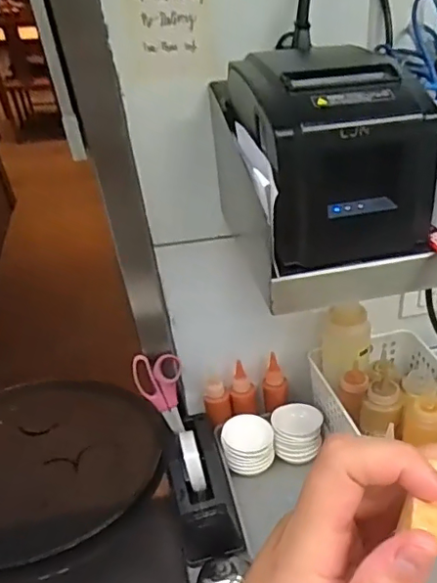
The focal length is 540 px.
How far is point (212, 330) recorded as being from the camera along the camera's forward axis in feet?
2.573

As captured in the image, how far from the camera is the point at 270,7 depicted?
2.085 ft

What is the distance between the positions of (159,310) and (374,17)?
41.7cm

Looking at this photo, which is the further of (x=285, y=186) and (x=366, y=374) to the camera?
(x=366, y=374)

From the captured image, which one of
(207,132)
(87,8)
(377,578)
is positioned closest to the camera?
(377,578)

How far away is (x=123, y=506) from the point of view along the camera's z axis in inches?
29.89

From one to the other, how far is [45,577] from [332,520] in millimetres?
668

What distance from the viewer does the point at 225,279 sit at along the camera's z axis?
0.747 m

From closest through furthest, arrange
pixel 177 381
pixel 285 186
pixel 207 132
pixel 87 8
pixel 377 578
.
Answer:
pixel 377 578, pixel 285 186, pixel 87 8, pixel 207 132, pixel 177 381

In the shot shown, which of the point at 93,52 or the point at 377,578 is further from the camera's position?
the point at 93,52

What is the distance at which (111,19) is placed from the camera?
61.9cm

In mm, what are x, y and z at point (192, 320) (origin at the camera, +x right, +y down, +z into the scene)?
(-34, 46, 777)

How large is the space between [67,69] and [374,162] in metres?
0.320

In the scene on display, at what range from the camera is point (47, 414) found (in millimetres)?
972

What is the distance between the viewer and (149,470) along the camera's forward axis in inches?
31.78

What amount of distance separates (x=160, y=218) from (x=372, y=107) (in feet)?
1.047

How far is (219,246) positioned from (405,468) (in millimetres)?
569

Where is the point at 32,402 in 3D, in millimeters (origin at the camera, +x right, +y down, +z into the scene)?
(-323, 205, 1005)

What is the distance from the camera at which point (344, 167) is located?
0.464 metres

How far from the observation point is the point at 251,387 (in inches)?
32.22

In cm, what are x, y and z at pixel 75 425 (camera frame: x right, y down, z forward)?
(-23.9, 23.3, 94.4)

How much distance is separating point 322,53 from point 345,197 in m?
0.215

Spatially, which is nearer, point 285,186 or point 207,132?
point 285,186
